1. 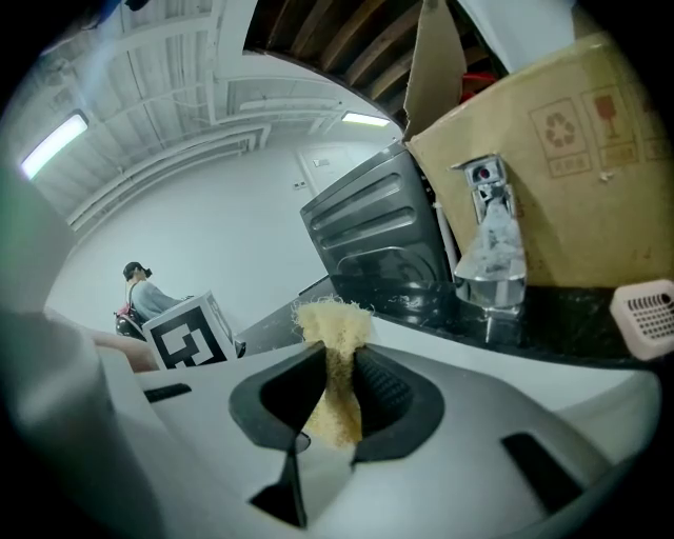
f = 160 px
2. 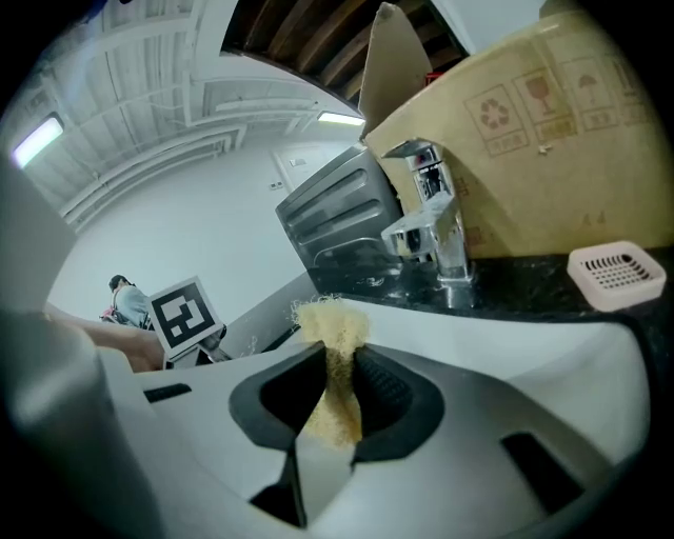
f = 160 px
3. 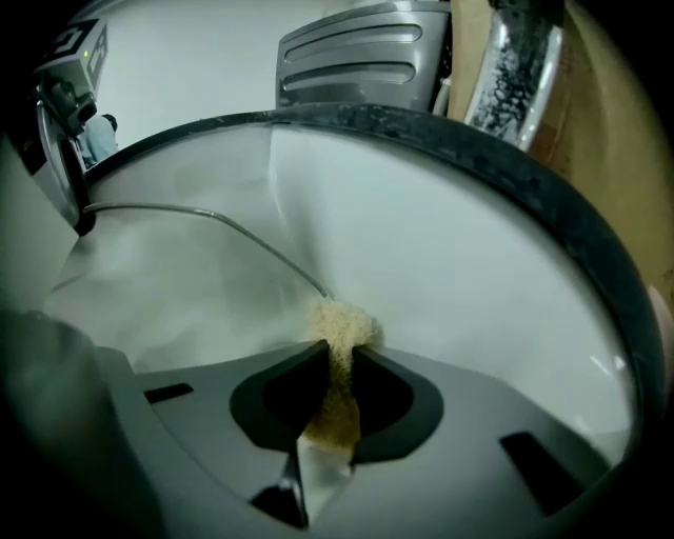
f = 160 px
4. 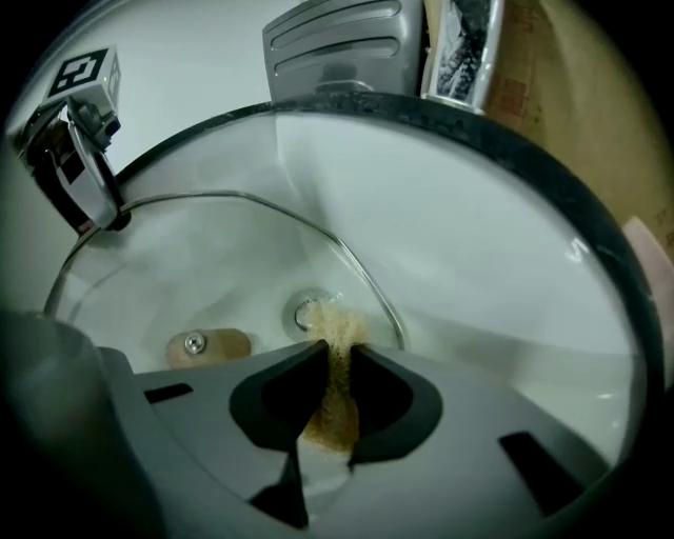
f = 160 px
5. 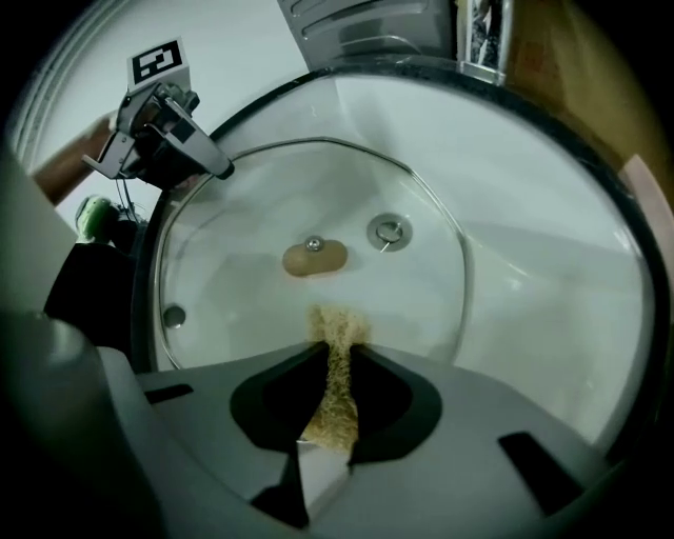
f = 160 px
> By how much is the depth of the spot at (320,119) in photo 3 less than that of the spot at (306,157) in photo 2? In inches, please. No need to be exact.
85 inches
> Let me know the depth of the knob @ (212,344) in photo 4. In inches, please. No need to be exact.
4 inches
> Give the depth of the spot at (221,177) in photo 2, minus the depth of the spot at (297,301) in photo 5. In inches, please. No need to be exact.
54 inches
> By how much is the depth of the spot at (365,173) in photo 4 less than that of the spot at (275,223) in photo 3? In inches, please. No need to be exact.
3 inches
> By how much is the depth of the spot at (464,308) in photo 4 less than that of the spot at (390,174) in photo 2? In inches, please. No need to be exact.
5 inches
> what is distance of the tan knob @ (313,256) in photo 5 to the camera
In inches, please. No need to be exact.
7 inches
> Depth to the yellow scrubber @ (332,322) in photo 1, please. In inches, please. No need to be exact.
4 inches
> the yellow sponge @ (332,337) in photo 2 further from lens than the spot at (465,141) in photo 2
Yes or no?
no
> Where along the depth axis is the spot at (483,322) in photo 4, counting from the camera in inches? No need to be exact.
3 inches
